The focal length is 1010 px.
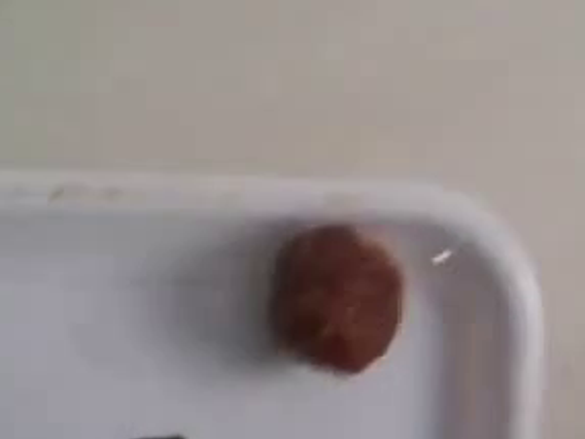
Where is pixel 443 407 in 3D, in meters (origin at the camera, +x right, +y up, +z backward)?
(0.031, -0.039, -0.206)

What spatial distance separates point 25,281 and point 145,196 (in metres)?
0.026

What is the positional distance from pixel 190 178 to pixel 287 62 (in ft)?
0.099

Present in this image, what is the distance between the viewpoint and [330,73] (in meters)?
0.203

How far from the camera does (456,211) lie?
0.208 meters

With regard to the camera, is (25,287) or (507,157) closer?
(25,287)

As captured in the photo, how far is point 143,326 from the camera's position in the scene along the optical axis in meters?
0.193

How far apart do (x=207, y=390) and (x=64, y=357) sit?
0.027m

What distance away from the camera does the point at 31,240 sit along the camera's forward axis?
7.40 inches

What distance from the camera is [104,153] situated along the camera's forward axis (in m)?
0.192

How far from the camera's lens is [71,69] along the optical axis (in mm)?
191

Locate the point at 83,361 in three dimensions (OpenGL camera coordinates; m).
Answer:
(-0.038, -0.026, -0.190)

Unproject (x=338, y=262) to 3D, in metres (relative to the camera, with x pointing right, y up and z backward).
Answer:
(0.008, -0.008, -0.185)

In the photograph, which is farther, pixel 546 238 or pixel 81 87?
pixel 546 238

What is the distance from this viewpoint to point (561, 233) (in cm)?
21.5

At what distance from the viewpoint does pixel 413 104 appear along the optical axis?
0.207 meters

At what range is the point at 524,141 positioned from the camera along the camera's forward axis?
213mm

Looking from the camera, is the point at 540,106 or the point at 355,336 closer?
the point at 355,336

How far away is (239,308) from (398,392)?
3.7 cm

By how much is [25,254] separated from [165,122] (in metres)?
0.035

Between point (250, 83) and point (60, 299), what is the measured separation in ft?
0.176
